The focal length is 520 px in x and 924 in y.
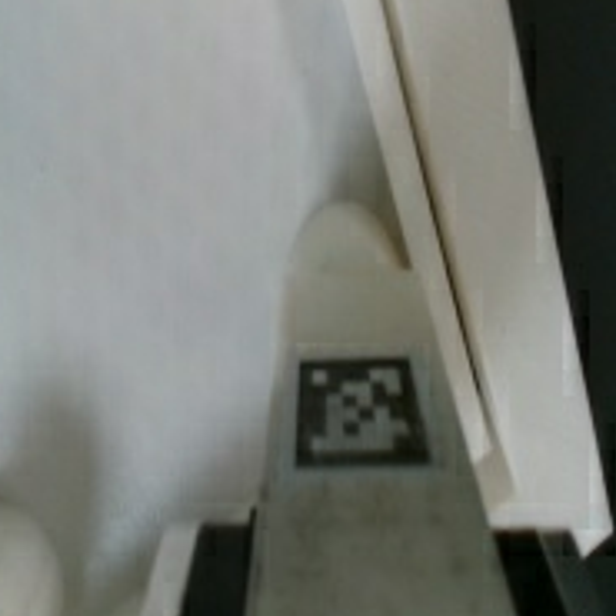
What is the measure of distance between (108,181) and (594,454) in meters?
0.13

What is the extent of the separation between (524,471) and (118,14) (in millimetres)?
120

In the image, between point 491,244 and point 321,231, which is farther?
point 321,231

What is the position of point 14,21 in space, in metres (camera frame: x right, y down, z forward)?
(-0.073, -0.040, 0.134)

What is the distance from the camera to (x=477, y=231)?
116 millimetres

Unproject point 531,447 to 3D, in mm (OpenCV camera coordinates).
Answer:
(55, 19, 128)

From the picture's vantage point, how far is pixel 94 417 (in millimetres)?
157

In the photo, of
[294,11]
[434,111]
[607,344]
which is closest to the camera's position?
[434,111]

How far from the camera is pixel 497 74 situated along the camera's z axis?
10.9cm

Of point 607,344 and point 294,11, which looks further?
point 607,344

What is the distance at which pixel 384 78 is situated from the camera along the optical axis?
0.362ft

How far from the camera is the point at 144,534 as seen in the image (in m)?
0.17

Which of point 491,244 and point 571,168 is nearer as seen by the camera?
point 491,244

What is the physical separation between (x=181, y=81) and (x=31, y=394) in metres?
0.07

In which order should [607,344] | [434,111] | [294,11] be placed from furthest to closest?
[607,344] > [294,11] > [434,111]

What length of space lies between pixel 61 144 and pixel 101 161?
0.034ft

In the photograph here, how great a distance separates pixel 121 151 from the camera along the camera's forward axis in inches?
5.54

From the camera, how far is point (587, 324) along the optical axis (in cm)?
15.2

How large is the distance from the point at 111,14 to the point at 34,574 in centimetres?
9.5

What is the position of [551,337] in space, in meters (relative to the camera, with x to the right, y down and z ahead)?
(0.057, 0.004, 0.122)

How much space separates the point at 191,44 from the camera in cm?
13.5

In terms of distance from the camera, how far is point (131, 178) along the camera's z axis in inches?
5.60

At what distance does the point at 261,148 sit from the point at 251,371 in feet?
0.12
